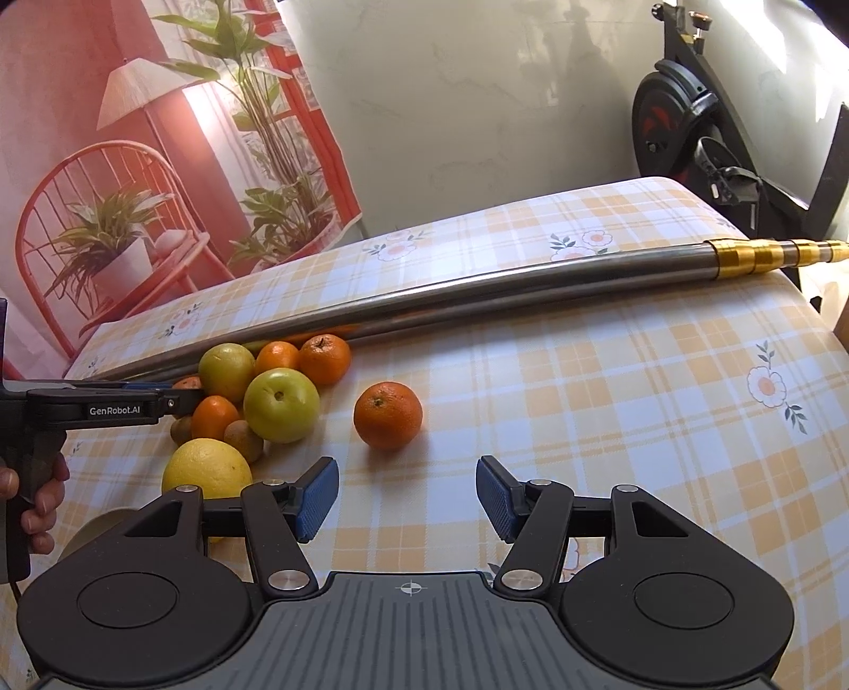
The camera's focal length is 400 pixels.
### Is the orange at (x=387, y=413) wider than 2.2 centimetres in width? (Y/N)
Y.

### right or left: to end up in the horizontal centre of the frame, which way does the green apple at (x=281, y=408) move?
right

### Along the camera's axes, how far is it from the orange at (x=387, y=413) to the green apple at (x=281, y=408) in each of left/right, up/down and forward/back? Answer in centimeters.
6.3 to the left, 0.0 up and 1.7 forward

